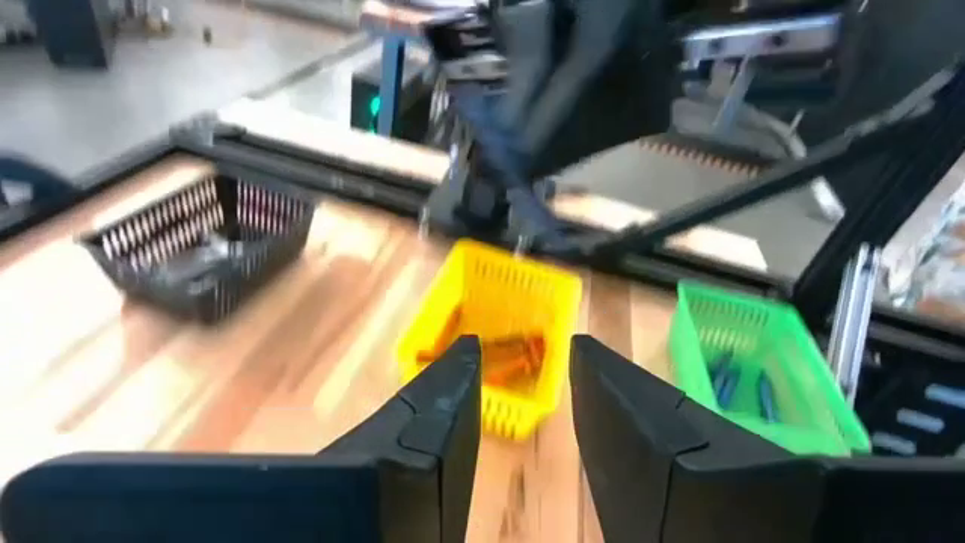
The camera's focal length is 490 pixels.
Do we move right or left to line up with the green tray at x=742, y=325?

It's right for the green tray at x=742, y=325.

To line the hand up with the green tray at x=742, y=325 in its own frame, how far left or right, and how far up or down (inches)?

The sideways and vertical offset from the gripper's axis to the green tray at x=742, y=325 is 9.0 inches right and 5.6 inches down.

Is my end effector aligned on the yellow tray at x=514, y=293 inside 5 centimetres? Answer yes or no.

No.

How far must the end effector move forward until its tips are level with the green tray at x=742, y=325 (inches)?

12.4 inches forward.

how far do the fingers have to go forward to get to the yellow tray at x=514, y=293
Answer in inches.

12.3 inches in the pointing direction.

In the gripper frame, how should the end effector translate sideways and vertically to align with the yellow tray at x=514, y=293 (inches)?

The gripper should go 0.6 inches right and 4.3 inches down.

